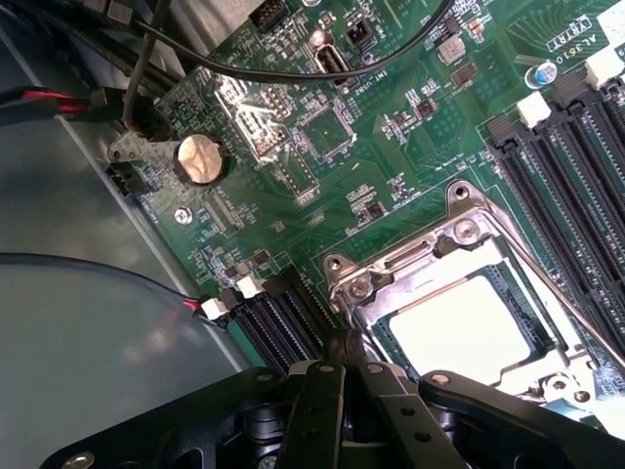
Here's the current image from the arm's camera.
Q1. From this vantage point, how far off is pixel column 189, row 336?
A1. In camera coordinates, pixel column 189, row 336 has a depth of 16.5 cm.

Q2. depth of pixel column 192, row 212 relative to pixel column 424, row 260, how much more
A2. The camera's distance to pixel column 192, row 212 is greater than its distance to pixel column 424, row 260 by 2.5 cm.

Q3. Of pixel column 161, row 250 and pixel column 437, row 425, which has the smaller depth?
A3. Between pixel column 161, row 250 and pixel column 437, row 425, the one more in the foreground is pixel column 437, row 425.

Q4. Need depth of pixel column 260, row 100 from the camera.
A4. Measured from the camera, pixel column 260, row 100 is 15.0 cm away.

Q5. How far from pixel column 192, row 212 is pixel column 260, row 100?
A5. Taking depth into account, pixel column 260, row 100 and pixel column 192, row 212 are 5.7 cm apart.

